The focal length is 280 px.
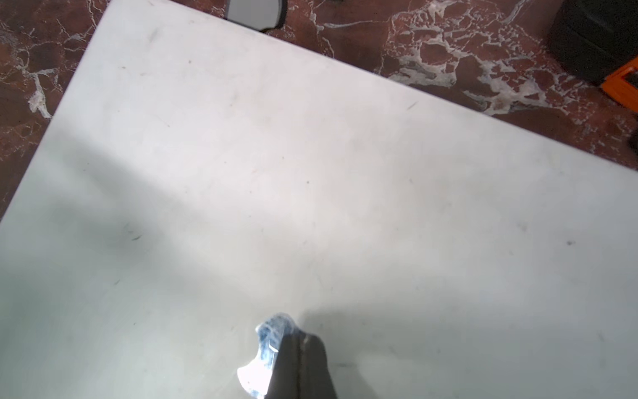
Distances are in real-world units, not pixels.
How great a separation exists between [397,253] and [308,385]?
1.97 inches

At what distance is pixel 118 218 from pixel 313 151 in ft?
0.29

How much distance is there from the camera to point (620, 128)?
235 millimetres

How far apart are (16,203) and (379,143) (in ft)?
0.56

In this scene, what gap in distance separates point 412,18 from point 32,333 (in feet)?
1.10

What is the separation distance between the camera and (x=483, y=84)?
250 mm

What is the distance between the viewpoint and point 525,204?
0.10 metres

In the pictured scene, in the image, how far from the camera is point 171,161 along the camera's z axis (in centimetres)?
11.8

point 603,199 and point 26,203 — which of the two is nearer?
point 603,199

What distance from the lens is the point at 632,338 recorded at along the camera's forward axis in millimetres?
96

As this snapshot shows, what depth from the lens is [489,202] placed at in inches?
4.05

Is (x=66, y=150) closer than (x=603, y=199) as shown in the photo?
No

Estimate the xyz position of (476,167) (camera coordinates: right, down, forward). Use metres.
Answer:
(0.055, -0.011, 0.105)

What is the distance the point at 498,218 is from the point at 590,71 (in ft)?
0.68

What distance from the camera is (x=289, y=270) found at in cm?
10.6

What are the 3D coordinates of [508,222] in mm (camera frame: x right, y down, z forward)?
(64, 7, 102)

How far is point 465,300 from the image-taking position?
0.328 ft

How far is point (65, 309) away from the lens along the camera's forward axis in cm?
11.5

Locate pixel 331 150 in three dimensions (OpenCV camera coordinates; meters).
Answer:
(0.004, -0.018, 0.110)

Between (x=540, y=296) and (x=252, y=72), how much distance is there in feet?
0.43
